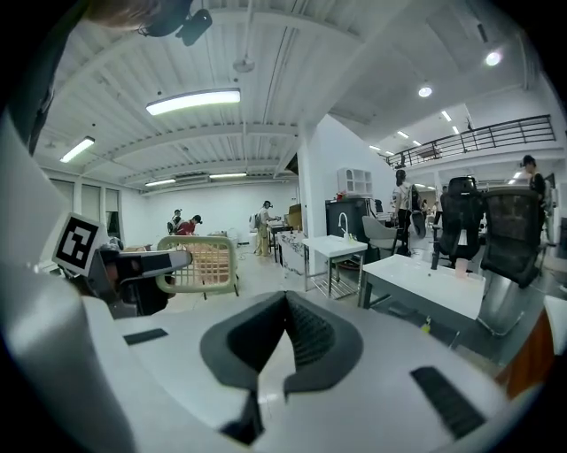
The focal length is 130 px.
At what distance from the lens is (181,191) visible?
13.916ft

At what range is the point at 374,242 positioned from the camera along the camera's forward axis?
1492 mm

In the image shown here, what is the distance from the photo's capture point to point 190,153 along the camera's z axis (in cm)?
269.5

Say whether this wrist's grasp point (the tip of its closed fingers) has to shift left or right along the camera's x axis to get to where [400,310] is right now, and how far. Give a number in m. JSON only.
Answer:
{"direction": "right", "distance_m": 0.826}

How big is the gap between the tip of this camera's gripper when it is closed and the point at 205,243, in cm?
16.4

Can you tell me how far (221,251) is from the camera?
0.212 metres

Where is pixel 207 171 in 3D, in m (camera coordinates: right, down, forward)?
(-2.705, -1.921, 3.995)

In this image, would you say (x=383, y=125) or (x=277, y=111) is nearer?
(x=277, y=111)

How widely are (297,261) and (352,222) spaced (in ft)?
3.887

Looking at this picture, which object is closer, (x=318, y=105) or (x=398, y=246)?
(x=398, y=246)

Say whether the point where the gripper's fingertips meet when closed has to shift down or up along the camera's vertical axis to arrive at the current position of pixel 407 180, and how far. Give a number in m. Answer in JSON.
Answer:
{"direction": "up", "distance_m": 0.845}

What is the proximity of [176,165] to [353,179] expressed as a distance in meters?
5.040

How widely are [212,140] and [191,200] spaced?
115.85 inches

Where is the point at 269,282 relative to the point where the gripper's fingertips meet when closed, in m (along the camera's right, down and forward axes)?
(-0.291, 0.921, 2.122)

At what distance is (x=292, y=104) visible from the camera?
5.496ft

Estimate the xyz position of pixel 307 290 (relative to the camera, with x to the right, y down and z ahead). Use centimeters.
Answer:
(31.0, 93.6, 184.5)

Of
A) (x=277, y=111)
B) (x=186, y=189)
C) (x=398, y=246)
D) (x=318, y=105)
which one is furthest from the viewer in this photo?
(x=186, y=189)

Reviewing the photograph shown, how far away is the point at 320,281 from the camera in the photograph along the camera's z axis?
6.236 feet

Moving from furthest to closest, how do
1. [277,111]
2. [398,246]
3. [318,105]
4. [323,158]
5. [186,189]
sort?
[186,189], [323,158], [277,111], [318,105], [398,246]

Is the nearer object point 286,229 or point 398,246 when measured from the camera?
point 398,246

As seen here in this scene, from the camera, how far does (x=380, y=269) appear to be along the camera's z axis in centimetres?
75.3

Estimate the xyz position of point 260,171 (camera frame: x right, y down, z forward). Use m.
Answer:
(-0.990, -2.075, 4.679)

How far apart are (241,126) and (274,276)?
2874mm

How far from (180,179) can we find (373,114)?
890.1cm

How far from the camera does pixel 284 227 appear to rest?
3144 millimetres

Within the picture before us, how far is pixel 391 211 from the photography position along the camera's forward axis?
374.3 centimetres

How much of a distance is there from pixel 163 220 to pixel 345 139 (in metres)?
6.861
